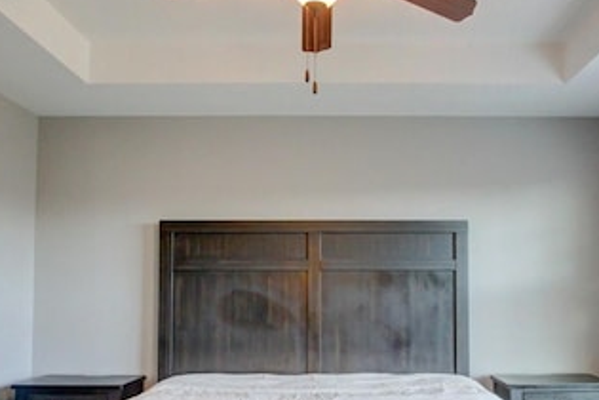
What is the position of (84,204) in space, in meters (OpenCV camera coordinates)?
(-1.40, 0.05, 3.79)

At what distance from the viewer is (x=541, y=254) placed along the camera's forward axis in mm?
3521

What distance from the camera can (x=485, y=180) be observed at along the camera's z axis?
142 inches

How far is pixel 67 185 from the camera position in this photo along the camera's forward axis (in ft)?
12.5

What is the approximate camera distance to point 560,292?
3.47 metres

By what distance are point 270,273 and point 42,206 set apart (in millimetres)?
1575

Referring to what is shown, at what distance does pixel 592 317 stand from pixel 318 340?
70.6 inches

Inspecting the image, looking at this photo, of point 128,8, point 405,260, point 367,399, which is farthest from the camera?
point 405,260

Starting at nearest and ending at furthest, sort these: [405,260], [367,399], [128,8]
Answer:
1. [367,399]
2. [128,8]
3. [405,260]

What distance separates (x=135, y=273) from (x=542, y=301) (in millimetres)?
2662

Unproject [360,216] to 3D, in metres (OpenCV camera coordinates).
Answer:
(0.40, 0.12, 3.61)

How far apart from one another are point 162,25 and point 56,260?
1.69m

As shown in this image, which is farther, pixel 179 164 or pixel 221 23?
pixel 179 164

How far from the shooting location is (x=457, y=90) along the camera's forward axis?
10.5 ft

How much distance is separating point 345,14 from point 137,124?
1663 mm

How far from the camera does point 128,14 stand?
9.88 ft

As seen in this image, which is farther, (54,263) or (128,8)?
(54,263)

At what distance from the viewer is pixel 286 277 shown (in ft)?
11.6

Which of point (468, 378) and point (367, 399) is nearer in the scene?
point (367, 399)

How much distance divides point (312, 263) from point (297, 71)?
1167mm

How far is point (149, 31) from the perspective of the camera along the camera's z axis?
125 inches

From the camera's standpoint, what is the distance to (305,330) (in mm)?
3473

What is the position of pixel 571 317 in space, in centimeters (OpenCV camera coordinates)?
(178, 77, 344)
